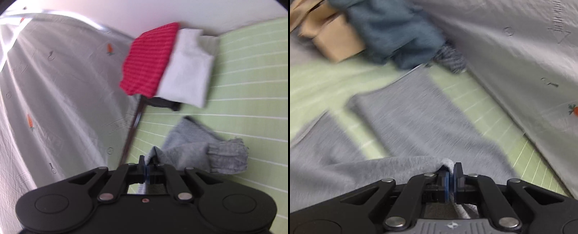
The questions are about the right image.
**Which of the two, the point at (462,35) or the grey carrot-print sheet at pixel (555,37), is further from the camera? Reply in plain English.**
Looks like the point at (462,35).

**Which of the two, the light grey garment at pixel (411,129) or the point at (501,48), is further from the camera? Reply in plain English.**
Looks like the point at (501,48).

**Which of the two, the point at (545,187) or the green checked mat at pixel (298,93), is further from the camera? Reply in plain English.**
Looks like the point at (545,187).

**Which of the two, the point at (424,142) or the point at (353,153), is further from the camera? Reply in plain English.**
Looks like the point at (424,142).

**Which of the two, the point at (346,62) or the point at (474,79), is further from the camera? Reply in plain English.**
Looks like the point at (474,79).

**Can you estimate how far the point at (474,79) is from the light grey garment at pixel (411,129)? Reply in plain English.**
approx 0.33 metres

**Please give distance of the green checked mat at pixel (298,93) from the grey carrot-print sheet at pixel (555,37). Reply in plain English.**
Approximately 0.60 metres.

